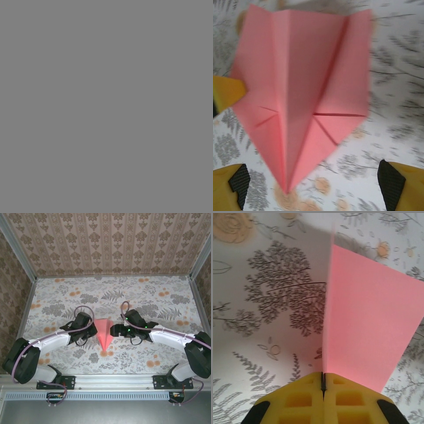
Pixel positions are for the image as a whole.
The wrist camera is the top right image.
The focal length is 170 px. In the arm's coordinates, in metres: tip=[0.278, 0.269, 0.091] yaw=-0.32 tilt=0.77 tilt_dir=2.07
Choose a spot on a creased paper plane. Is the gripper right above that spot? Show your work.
Creased paper plane: pixel (298, 97)
Going straight down, the gripper lands at: (362, 147)
Gap right in the picture ~ -0.054 m
Gap up in the picture ~ 0.048 m
Picture right, in the arm's axes = (cos(yaw), sin(yaw)) = (cos(-0.32), sin(-0.32)) = (0.949, -0.315)
Picture up, in the arm's axes = (-sin(yaw), cos(yaw)) = (0.315, 0.949)
Move = gap right * picture right + gap up * picture up = -0.054 * (0.949, -0.315) + 0.048 * (0.315, 0.949) = (-0.036, 0.063) m
Target = tip + move = (0.278, 0.269) + (-0.036, 0.063) = (0.242, 0.332) m
Distance to move = sqrt((-0.036)**2 + 0.063**2) = 0.073 m
Lined up (within 0.02 m)? 0.073 >= 0.02, so no
